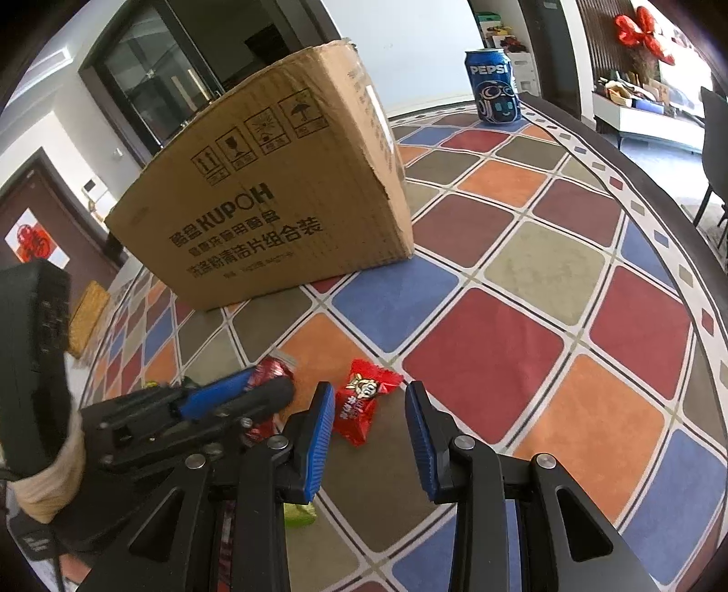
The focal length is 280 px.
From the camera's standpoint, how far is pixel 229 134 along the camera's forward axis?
0.366ft

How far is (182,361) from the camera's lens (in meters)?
0.237

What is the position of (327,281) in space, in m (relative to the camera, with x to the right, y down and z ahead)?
(-0.031, -0.025, 0.215)

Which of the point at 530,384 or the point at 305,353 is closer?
the point at 530,384

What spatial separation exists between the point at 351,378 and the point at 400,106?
23.79 inches

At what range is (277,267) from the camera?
20.1 cm

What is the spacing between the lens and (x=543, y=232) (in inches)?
6.44

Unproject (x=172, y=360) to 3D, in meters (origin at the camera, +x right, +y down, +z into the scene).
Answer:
(-0.211, 0.050, 0.247)

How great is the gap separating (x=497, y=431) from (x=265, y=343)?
168 millimetres

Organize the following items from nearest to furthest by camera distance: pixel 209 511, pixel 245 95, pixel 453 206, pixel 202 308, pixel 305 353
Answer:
pixel 209 511
pixel 245 95
pixel 305 353
pixel 453 206
pixel 202 308

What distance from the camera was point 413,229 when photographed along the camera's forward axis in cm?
21.3

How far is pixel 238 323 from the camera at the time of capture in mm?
231

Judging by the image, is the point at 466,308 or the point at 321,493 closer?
the point at 321,493

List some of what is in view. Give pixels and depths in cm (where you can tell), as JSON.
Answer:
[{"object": "Pepsi can", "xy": [494, 87]}, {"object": "green packet", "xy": [298, 515], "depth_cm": 11.0}, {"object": "small red candy packet", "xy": [362, 403], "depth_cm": 13.1}]

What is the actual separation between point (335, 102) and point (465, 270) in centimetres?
12.5

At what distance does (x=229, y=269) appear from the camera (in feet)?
0.669

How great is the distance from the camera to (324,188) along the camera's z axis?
0.144 meters

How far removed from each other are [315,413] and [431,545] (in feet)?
0.269
